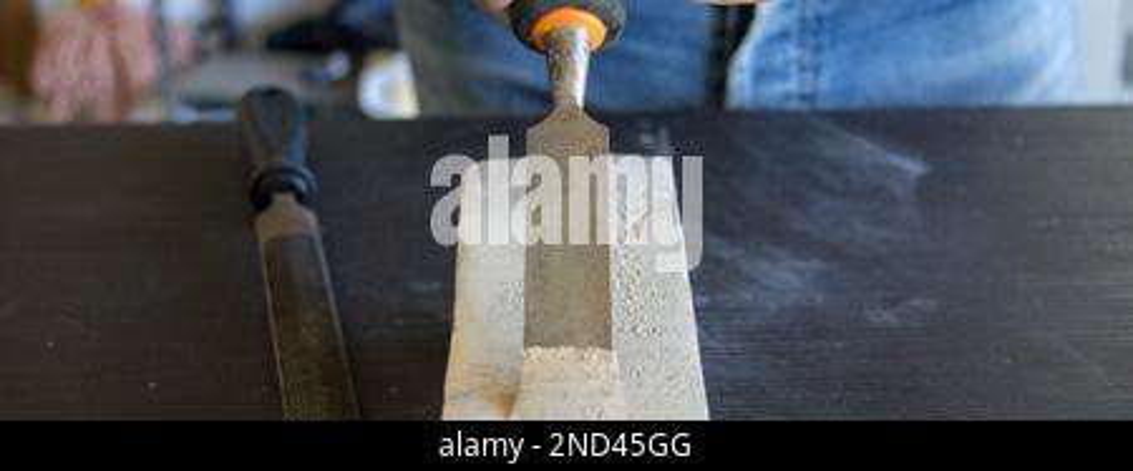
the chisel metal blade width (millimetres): 34
